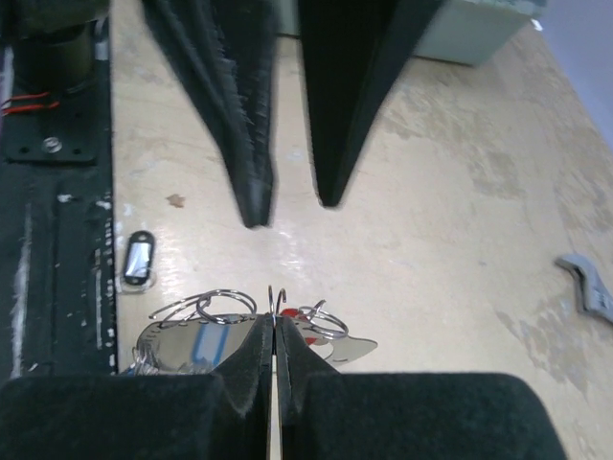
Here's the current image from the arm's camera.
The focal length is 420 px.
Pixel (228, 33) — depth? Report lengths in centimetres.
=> About 8.7 centimetres.
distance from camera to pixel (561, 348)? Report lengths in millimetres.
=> Roughly 446 millimetres from the viewpoint.
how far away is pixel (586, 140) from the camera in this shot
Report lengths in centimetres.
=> That's 65.1 centimetres.
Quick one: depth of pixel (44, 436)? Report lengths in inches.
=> Depth: 1.2 inches.
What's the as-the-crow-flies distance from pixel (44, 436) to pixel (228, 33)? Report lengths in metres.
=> ~0.081 metres
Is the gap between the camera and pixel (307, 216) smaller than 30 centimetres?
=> no
